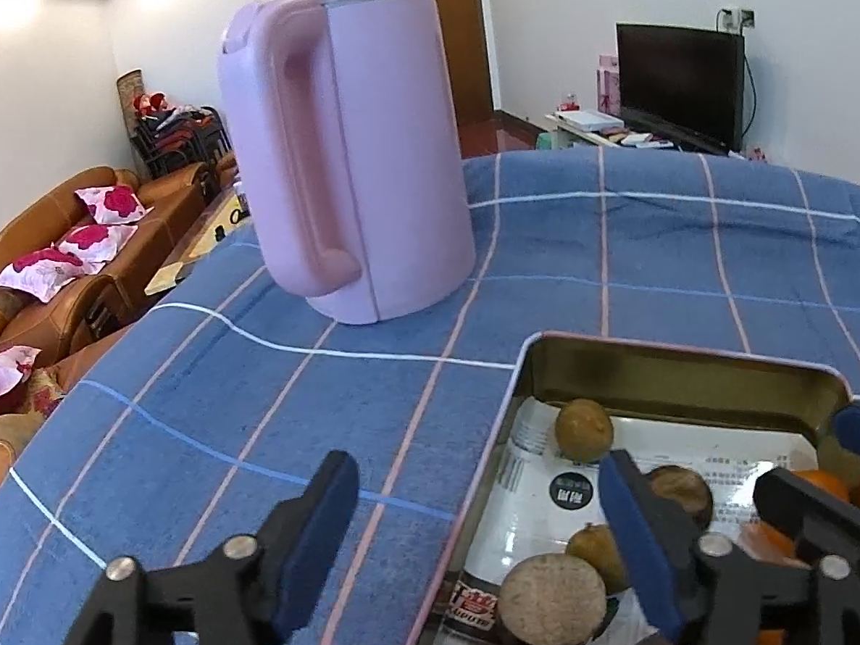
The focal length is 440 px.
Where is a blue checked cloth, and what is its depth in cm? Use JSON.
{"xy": [209, 416], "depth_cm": 22.3}
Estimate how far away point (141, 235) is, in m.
1.823
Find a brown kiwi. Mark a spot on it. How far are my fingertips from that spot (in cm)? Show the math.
Where the fingertips would meet: at (475, 459), depth ≈ 13.1 cm
Brown kiwi: at (583, 429), depth ≈ 17.7 cm
Ahead = object depth − fingertip depth = 17.7 − 13.1 = 4.6 cm
Right of the fingertips ≈ 4.4 cm
Down from the fingertips ≈ 0.0 cm
Distance = √(ahead² + right² + down²) = √(4.6² + 4.4² + 0.0²) = 6.4 cm
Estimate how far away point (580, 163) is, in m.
0.337
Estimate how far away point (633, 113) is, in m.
1.745
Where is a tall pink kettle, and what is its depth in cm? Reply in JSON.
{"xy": [334, 82], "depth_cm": 19.2}
